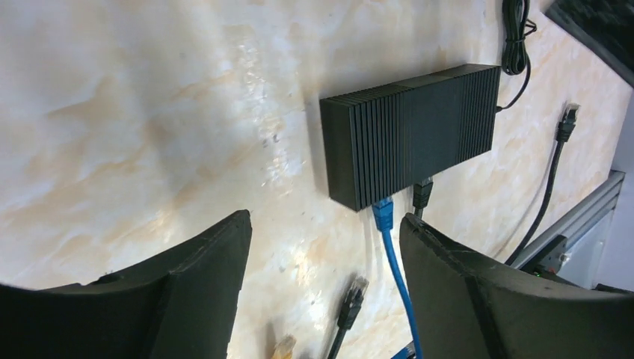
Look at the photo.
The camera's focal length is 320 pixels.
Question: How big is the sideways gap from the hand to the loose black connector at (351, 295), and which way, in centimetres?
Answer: For the loose black connector at (351, 295): 2.3cm to the right.

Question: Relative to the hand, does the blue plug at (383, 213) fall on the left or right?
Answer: Looks like right.

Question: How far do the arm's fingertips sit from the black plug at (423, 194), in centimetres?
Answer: 12.5cm, roughly.

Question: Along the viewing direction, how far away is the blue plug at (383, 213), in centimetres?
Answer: About 22.6cm from the camera.

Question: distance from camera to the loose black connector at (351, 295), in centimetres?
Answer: About 25.1cm.

